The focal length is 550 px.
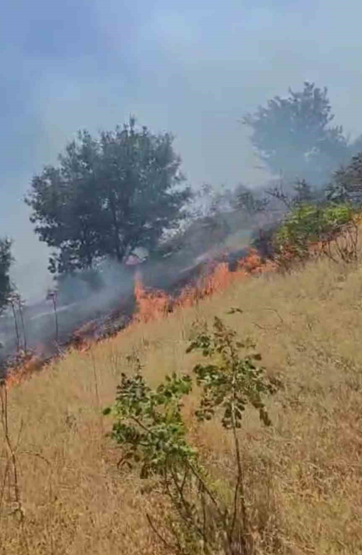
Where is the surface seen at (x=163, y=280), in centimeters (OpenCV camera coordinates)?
(-66, 11, 2075)

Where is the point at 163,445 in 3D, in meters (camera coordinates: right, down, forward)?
(-0.07, 0.73, 2.41)

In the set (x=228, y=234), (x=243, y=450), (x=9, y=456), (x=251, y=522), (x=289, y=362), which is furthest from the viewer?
(x=228, y=234)

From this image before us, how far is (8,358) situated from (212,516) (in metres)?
14.6

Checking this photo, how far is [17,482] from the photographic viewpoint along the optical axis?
3515 mm

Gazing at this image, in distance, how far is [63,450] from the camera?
4.06m

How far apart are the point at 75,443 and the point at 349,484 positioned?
7.07 ft

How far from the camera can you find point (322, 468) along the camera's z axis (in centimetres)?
300

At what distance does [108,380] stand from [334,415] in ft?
9.79

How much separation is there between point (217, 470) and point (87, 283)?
2044cm

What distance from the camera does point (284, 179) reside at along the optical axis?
115 feet

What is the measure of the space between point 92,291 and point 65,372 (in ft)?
51.3

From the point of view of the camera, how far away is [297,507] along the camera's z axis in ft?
8.61

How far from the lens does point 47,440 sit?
4.37m

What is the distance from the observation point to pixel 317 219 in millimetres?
10532

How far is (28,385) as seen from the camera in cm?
701

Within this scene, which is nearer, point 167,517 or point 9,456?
point 167,517

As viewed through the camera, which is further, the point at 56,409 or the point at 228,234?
the point at 228,234

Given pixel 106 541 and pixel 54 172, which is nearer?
pixel 106 541

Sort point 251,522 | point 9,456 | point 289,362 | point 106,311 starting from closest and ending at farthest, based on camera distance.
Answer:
point 251,522 → point 9,456 → point 289,362 → point 106,311

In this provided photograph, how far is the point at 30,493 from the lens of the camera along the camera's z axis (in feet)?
11.0

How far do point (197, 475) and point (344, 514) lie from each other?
671 millimetres

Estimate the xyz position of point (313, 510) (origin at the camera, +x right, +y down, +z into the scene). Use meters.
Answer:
(0.61, 1.07, 2.56)
